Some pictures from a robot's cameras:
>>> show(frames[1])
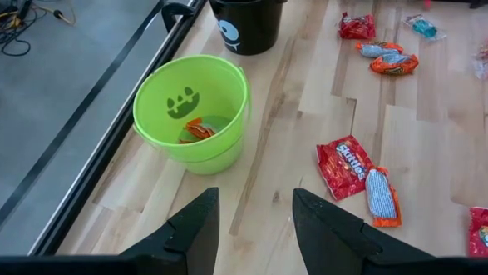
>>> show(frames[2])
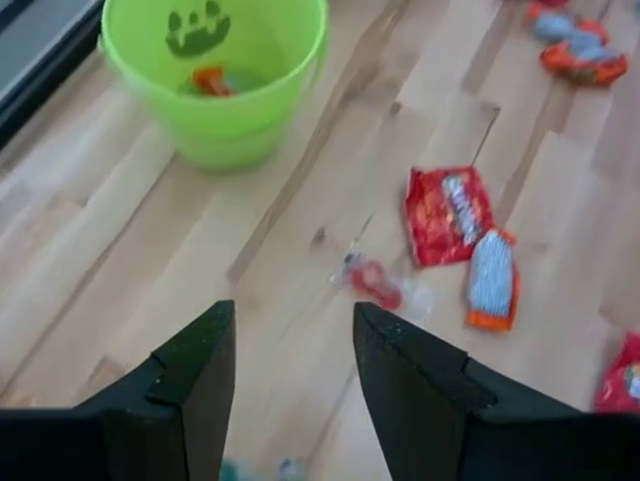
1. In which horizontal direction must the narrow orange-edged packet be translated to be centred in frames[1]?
left
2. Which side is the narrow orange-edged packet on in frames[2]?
right
